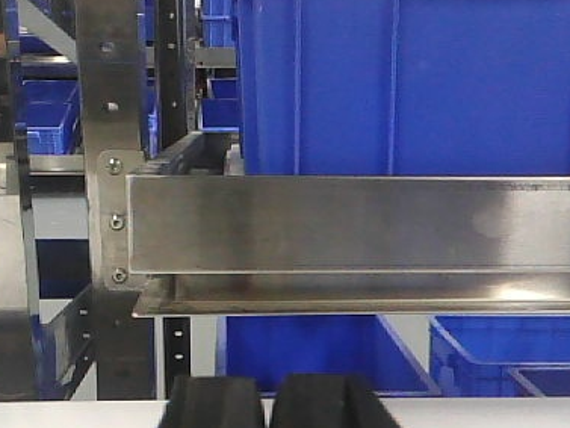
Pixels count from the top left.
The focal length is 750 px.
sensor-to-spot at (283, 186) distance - 522mm.
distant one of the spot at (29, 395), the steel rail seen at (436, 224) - The spot at (29, 395).
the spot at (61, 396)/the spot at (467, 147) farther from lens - The spot at (61, 396).
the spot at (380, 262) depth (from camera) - 537mm.
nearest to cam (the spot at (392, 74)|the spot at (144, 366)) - The spot at (392, 74).
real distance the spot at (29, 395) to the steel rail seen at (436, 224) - 392mm.
